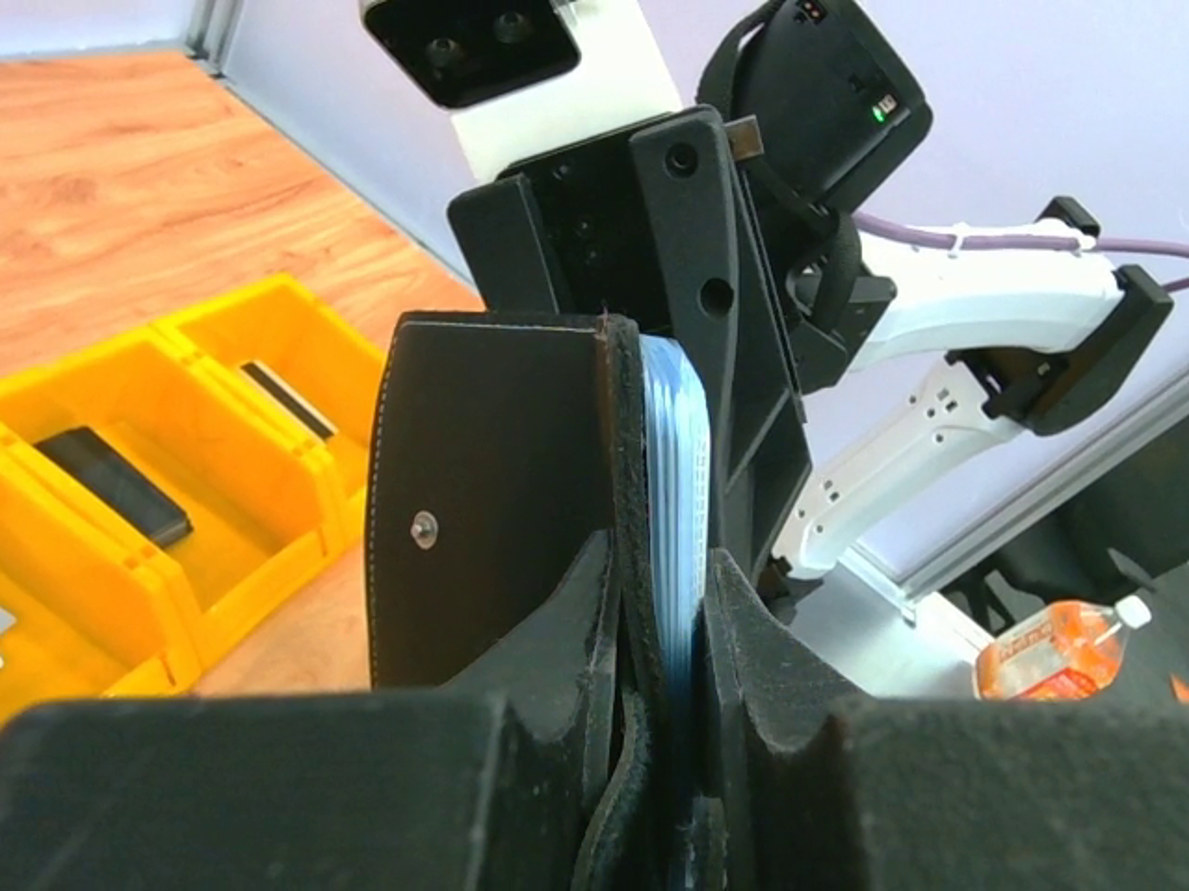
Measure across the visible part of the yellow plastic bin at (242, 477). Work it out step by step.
Physical size ≈ 18.2 cm
Edges: (68, 358), (294, 591)
Size in the image = √((294 - 68)² + (591 - 358)²) = 325 px
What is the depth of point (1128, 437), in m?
0.822
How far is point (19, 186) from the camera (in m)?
0.594
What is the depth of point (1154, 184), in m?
0.713
